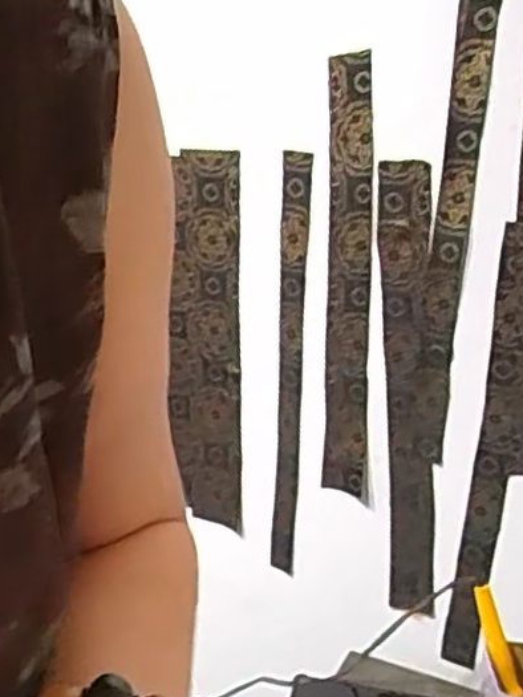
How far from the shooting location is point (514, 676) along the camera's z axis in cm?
72.3

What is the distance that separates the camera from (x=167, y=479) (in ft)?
1.269

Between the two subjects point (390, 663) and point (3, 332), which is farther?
point (390, 663)

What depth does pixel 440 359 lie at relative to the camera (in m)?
0.780

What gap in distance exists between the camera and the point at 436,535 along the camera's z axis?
83.1 cm

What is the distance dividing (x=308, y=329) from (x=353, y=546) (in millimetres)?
231

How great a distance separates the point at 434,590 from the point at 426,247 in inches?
13.51

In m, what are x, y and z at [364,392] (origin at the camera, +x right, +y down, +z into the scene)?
(0.100, 0.043, 0.826)

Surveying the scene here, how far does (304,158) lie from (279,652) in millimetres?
522

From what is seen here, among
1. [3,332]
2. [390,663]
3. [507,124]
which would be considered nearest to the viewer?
[3,332]

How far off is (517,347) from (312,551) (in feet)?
1.043

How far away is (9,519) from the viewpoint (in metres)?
0.240

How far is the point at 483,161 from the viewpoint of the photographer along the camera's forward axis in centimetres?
71.9

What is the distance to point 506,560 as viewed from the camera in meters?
0.792

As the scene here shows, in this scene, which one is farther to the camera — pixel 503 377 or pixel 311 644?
pixel 311 644

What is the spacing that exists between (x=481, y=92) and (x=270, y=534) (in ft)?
1.635

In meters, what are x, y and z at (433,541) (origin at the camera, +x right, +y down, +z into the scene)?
(0.169, 0.190, 0.833)

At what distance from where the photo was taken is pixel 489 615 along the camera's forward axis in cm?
71.8

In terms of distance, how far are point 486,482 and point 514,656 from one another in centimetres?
15.4

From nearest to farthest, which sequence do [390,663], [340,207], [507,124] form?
1. [507,124]
2. [340,207]
3. [390,663]

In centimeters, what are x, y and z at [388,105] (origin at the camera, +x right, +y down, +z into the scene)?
(11.1, -21.2, 74.4)

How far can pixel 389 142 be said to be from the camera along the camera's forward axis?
754mm

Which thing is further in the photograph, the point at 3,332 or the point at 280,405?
the point at 280,405
